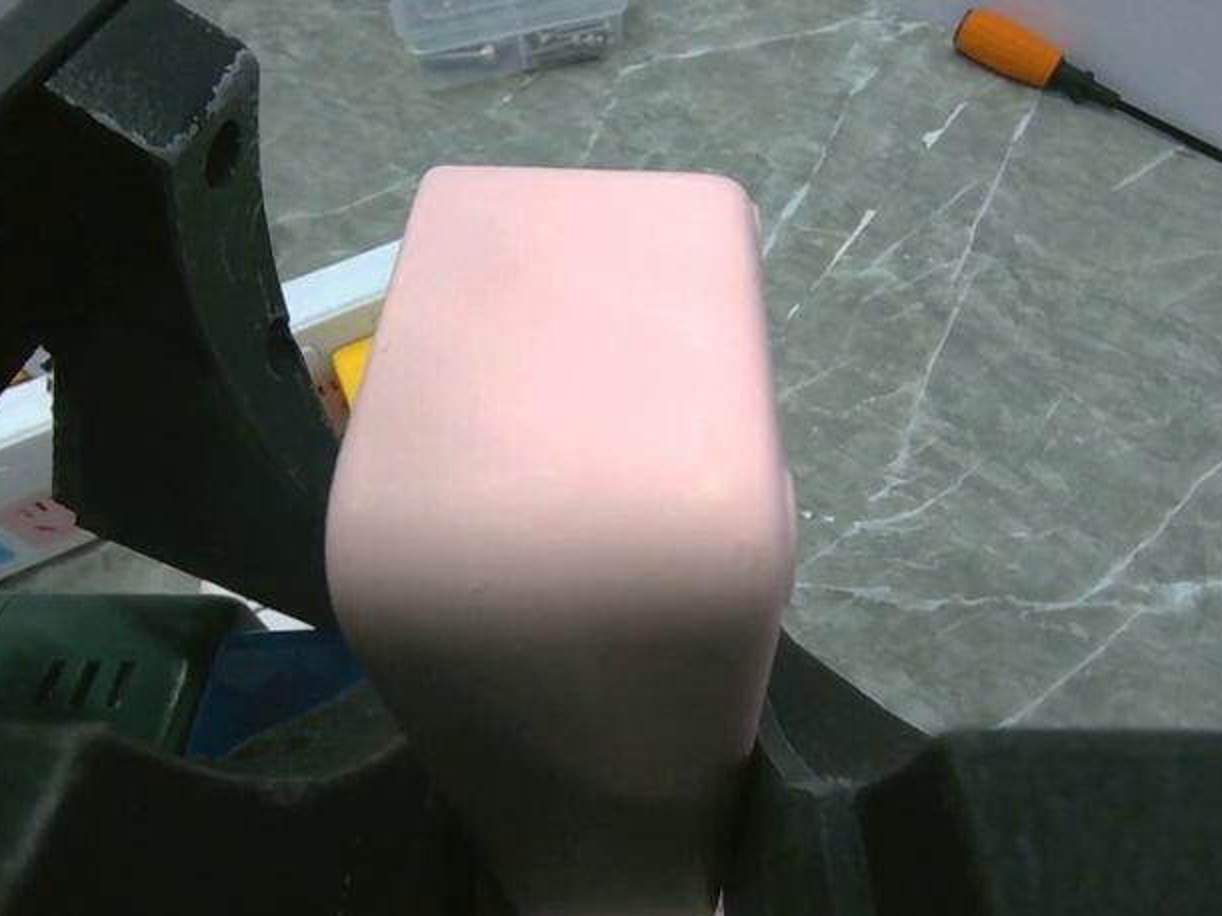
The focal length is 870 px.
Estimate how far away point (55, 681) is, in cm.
14.8
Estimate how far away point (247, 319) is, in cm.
11.2
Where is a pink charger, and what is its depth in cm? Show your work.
Position in the image: (565, 515)
Opposite edges: (328, 556), (792, 572)
Size in the image = sqrt((792 - 328)**2 + (572 - 556)**2) = 464 px
Physical size ~ 2.9 cm
Distance from the camera = focal length * physical size / size in the image = 870 * 2.9 / 464 = 5.4 cm
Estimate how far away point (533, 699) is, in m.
0.062
